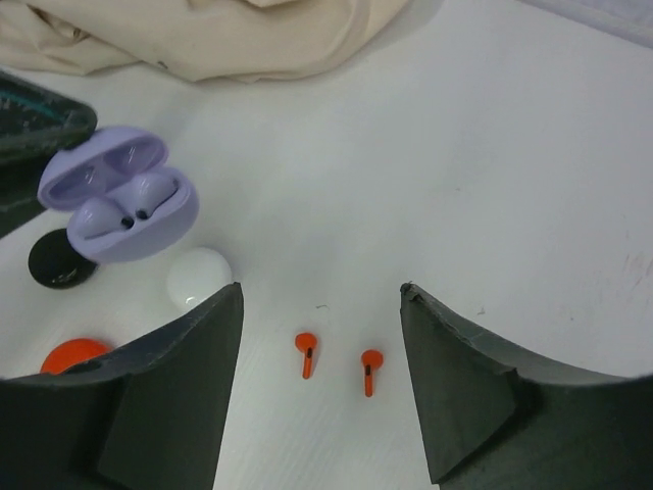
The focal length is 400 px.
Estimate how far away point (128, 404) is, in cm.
6.3
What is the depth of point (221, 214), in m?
0.333
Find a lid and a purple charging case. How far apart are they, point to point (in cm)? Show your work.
Lid: at (83, 173), depth ≈ 14.1 cm
Purple charging case: at (116, 167), depth ≈ 14.7 cm
Offset across the image ≈ 1.0 cm
Depth offset = 14.7 - 14.1 = 0.6 cm
Total distance = sqrt(offset across the image^2 + depth offset^2) = sqrt(1.0^2 + 0.6^2) = 1.2 cm
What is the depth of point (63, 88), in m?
0.373
